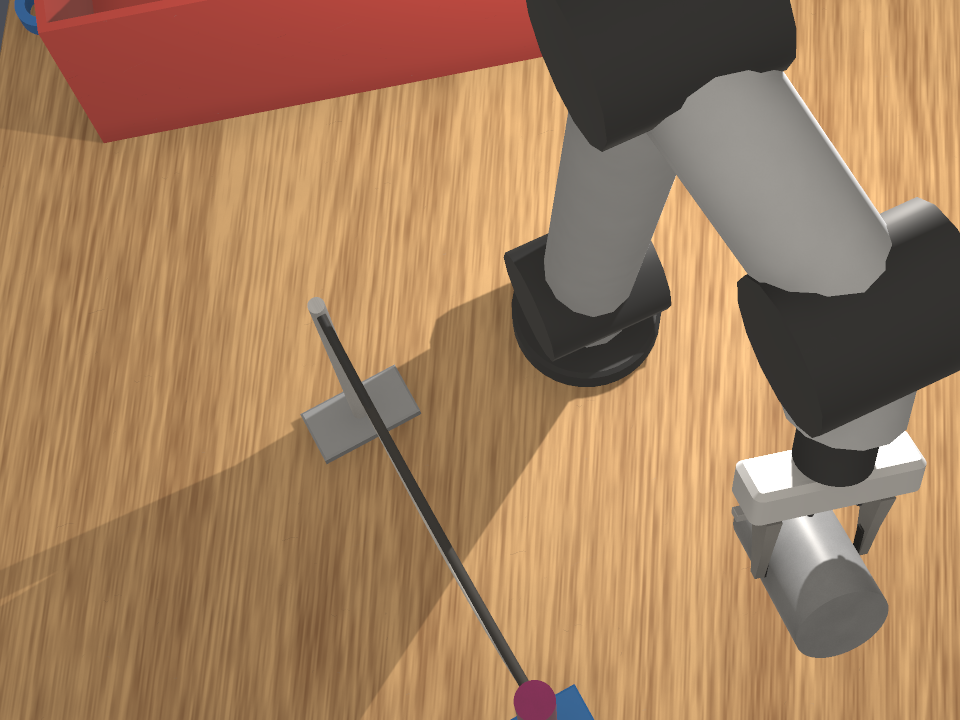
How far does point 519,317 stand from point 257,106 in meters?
0.340

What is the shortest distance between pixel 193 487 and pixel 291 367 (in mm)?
142

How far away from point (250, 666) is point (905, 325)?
76.9 cm

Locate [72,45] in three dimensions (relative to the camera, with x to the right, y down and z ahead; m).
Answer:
(-0.353, -0.273, 1.512)

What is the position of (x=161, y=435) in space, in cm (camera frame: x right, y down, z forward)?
(-29.2, 6.9, 159.7)

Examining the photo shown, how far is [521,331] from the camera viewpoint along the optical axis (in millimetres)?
1574

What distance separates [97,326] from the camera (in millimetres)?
1633

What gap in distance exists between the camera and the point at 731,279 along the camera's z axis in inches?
63.65

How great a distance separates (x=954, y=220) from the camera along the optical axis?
5.327 ft

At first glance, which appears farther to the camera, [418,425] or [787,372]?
[418,425]

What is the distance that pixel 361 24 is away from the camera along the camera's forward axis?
157.2 cm

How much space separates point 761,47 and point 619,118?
83mm

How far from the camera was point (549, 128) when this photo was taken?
1.673 m

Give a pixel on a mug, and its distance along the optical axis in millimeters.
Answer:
(820, 585), 1115 millimeters

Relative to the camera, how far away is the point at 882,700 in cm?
149.3

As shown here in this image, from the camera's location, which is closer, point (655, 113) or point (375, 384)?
point (655, 113)

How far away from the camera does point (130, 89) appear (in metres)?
1.603

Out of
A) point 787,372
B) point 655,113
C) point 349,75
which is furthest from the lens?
point 349,75
